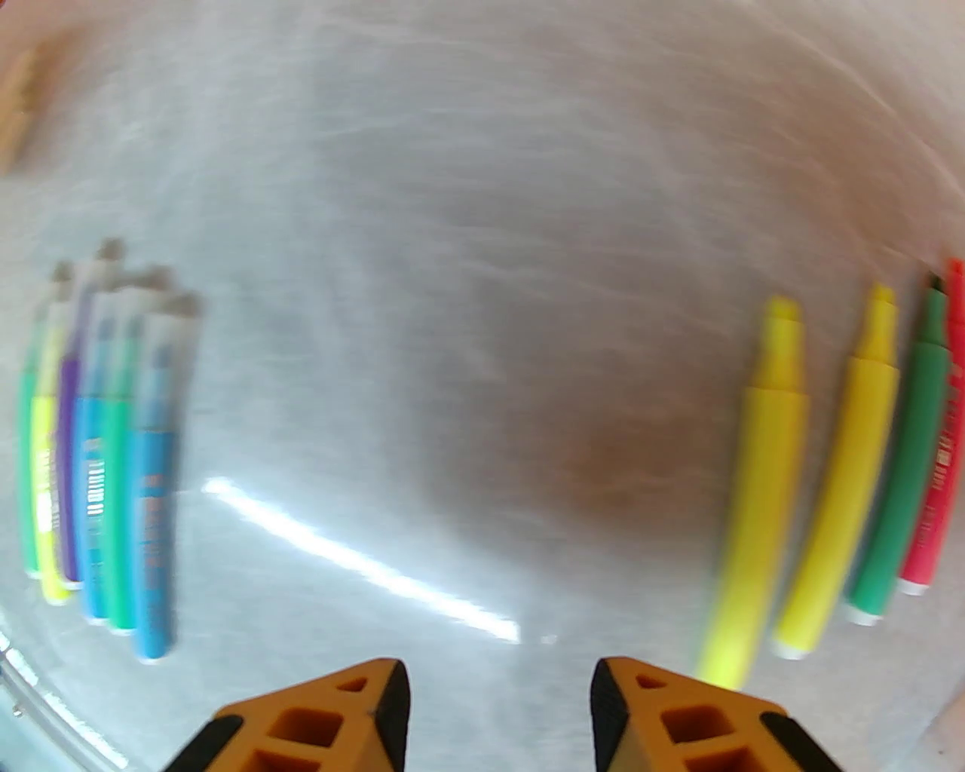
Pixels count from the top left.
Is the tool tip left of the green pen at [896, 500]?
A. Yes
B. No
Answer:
A
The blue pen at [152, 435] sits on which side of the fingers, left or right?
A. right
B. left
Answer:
B
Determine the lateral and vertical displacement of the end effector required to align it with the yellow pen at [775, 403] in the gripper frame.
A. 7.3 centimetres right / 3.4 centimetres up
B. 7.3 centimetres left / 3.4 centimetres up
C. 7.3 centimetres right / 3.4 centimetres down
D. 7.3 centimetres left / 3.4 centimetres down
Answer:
A
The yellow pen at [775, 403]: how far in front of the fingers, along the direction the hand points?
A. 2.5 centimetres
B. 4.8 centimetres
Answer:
B
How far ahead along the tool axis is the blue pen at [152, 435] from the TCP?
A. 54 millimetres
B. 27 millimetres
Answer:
A
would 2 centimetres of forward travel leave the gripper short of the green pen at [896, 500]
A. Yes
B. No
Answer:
A
